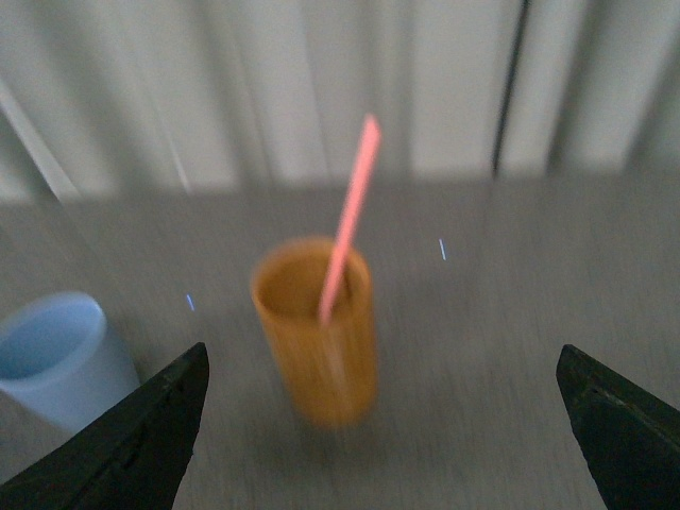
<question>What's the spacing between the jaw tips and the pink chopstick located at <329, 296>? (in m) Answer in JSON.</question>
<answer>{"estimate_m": 0.15}</answer>
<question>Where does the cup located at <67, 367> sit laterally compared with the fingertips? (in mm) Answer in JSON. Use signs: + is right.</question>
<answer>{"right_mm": -184}</answer>
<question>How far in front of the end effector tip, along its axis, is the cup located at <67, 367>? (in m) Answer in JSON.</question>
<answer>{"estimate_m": 0.12}</answer>
